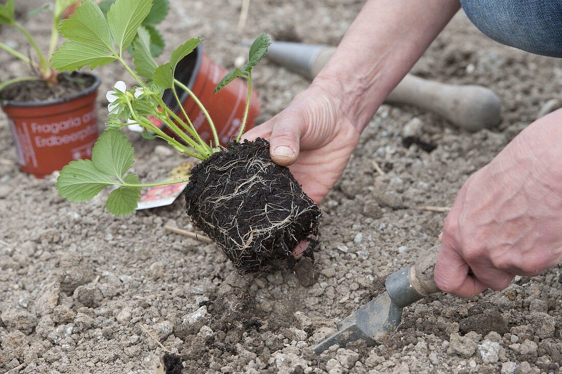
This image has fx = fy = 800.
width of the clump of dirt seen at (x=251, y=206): 3.2 inches
